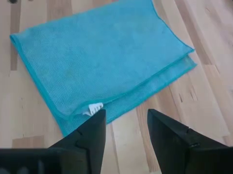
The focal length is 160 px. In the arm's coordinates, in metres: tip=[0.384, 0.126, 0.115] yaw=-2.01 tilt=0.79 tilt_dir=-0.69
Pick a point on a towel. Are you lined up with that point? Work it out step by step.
Towel: at (102, 58)
Going straight down, the gripper lands at: (95, 134)
Error right in the picture ≈ 0.006 m
Error up in the picture ≈ 0.131 m
Picture right, in the arm's axes = (cos(yaw), sin(yaw)) = (cos(-2.01), sin(-2.01)) = (-0.425, -0.905)
Picture up, in the arm's axes = (-sin(yaw), cos(yaw)) = (0.905, -0.425)
Move = error right × picture right + error up × picture up = 0.006 × (-0.425, -0.905) + 0.131 × (0.905, -0.425) = (0.116, -0.061) m
Target = tip + move = (0.384, 0.126) + (0.116, -0.061) = (0.500, 0.065) m
Length of the move = √(0.116² + (-0.061)²) = 0.131 m
Lined up (within 0.02 m)? 0.131 ≥ 0.02, so no
